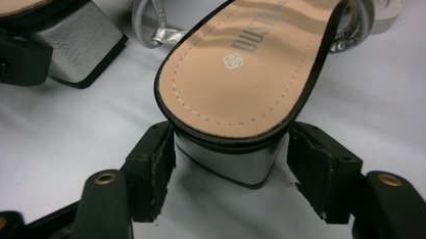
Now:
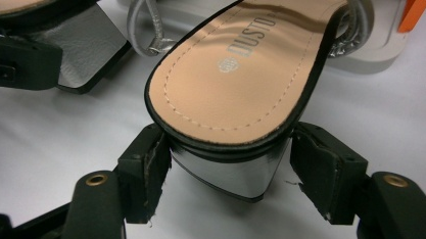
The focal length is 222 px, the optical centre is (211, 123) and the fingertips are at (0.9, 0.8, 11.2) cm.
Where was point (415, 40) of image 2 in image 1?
[411, 5]
